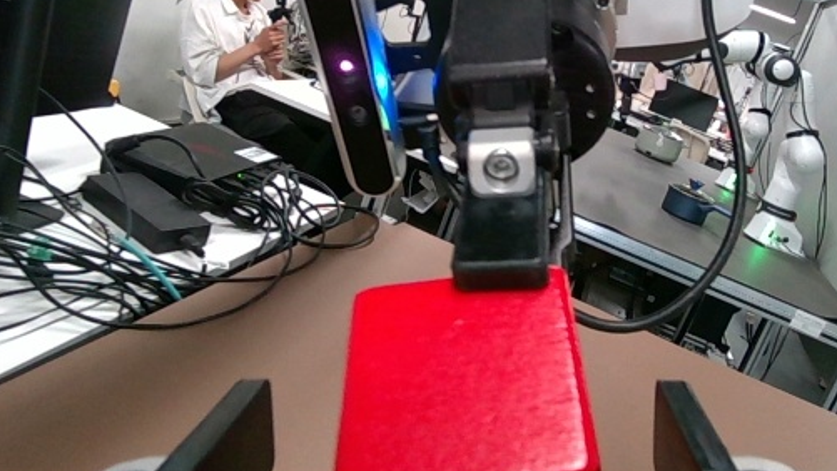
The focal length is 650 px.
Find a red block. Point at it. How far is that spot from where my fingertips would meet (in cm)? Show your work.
Where the fingertips would meet: at (466, 393), depth: about 16.4 cm
Red block: at (465, 438), depth: about 13.4 cm
Ahead = object depth - fingertip depth = 13.4 - 16.4 = -3.0 cm
Right of the fingertips: about 0.2 cm
Down from the fingertips: about -0.2 cm
Distance = sqrt(ahead^2 + right^2 + down^2) = sqrt((-3.0)^2 + 0.2^2 + (-0.2)^2) = 3.0 cm
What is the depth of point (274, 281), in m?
0.887
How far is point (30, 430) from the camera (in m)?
0.529
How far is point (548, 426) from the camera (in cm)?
13.4
